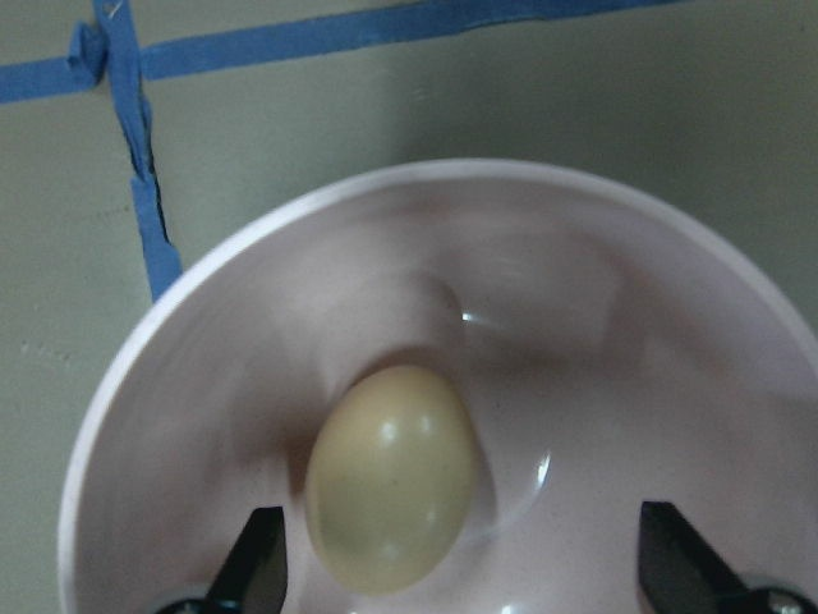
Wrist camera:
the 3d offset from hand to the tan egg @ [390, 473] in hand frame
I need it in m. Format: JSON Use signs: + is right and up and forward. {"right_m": -0.018, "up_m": 0.018, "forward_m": -0.012}
